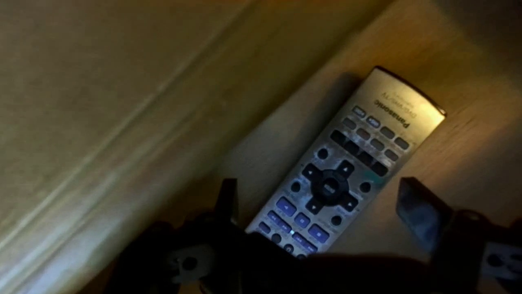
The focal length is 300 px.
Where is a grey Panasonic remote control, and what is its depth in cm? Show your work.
Position in the image: (386, 119)
Edge pixels: (312, 144), (375, 195)
Size in the image = √((375 − 312)² + (195 − 144)²) = 81 px
Physical size ≈ 4.9 cm
Depth = focal length × physical size / size in the image = 300 × 4.9 / 81 = 18.1 cm
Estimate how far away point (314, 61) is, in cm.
6.7
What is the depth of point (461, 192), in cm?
19.4
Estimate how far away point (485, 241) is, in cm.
9.5
